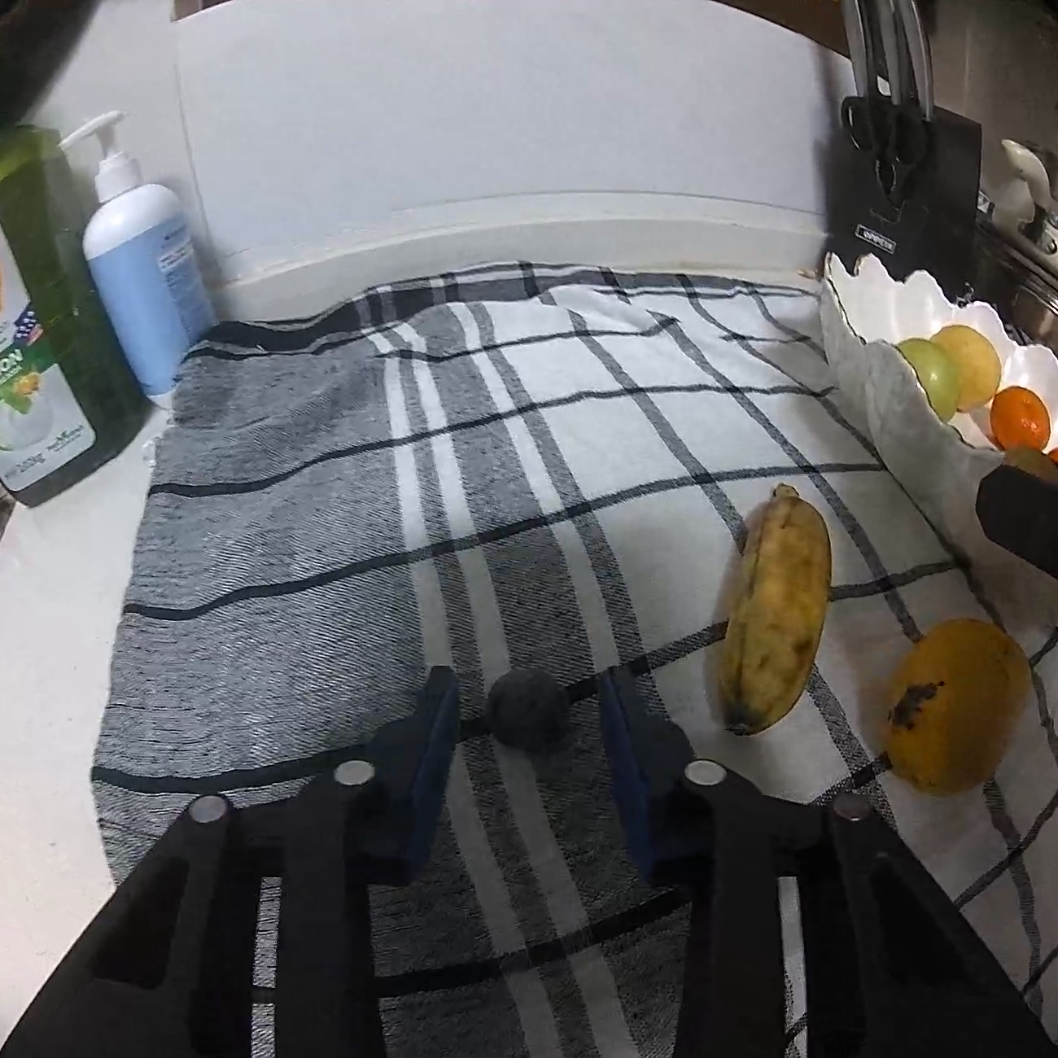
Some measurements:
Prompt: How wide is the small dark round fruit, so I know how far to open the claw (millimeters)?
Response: 22

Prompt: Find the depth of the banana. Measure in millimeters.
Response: 123

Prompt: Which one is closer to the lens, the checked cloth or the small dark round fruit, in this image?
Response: small dark round fruit

